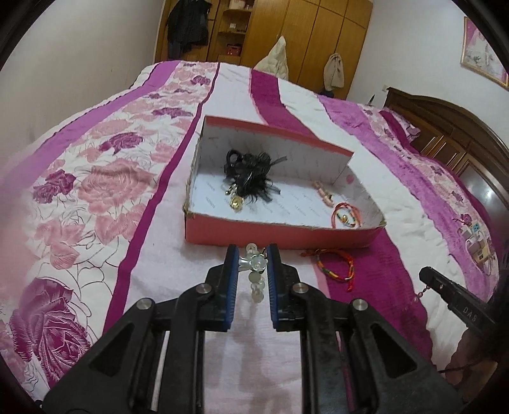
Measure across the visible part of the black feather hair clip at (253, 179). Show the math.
True size ≈ 7.3 cm
Endpoints: (251, 202), (256, 154)
Apparent size = √((256 - 251)² + (202 - 154)²) = 48 px
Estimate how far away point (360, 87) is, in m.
2.00
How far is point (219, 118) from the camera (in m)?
0.26
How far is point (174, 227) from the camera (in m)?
0.21
